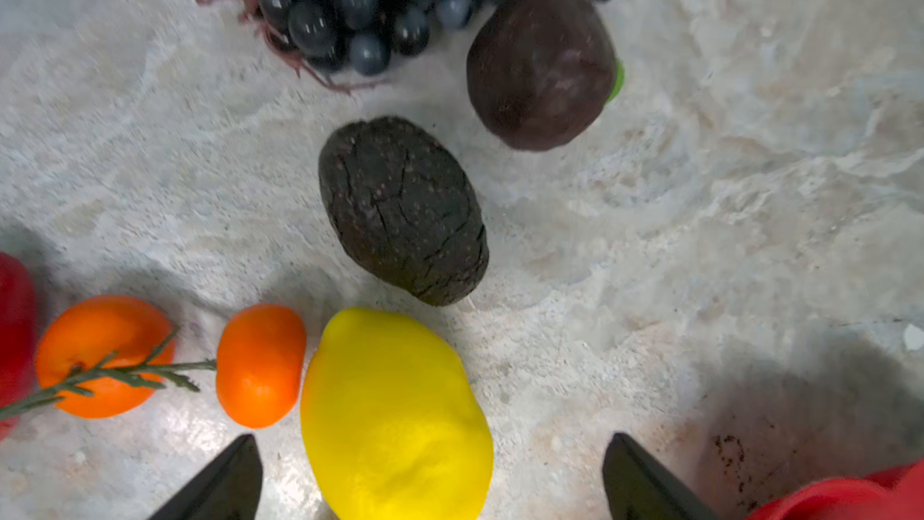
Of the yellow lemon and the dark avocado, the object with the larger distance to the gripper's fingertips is the dark avocado.
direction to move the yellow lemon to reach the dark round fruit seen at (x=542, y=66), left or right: right
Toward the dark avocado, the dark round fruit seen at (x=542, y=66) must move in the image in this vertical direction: down.
